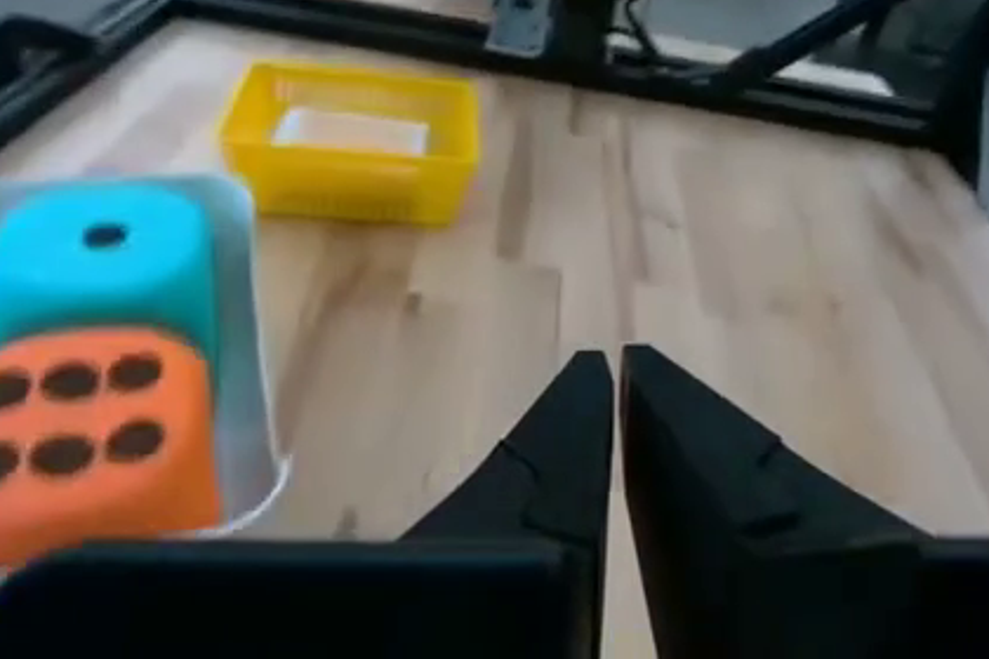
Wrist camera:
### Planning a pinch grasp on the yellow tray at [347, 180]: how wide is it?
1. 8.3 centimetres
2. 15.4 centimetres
2.

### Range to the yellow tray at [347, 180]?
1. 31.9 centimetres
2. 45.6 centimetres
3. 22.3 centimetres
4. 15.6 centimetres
2.

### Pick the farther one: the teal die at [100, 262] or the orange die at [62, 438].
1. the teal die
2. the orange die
1.

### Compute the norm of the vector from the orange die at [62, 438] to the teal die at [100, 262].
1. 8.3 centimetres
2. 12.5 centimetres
1.

